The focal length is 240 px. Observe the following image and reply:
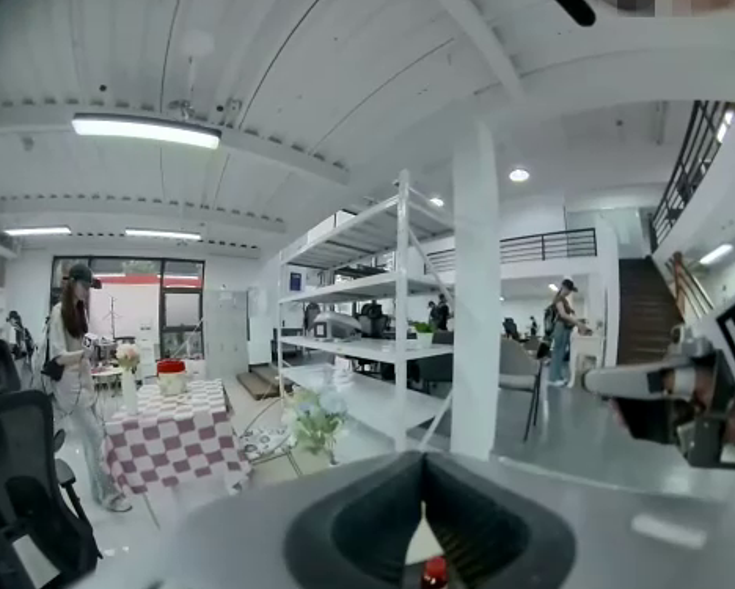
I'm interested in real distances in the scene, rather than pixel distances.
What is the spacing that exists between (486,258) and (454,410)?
994 millimetres

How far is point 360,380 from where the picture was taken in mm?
2202

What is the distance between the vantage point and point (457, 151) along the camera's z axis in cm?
151.0

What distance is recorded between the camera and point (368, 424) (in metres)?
1.295

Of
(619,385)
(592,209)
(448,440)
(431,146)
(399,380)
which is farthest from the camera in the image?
(592,209)

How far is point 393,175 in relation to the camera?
2.240 meters

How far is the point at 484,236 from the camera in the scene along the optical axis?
132.4 centimetres

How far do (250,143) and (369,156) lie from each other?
1162 millimetres

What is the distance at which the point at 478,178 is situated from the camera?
1.375 metres

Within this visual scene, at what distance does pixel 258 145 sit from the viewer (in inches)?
81.80

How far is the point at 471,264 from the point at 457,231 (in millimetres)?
252

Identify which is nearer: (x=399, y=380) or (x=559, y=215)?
(x=399, y=380)

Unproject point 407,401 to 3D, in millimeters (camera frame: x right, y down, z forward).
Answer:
(276, 782, 1596)

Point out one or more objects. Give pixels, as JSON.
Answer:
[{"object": "bottle", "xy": [431, 577]}]

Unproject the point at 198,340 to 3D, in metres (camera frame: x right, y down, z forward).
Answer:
(-3.625, 0.837, 4.643)

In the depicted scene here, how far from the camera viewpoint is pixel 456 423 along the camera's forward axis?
130.0 centimetres

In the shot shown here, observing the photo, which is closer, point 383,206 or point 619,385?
point 619,385

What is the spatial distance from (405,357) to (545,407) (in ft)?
6.569
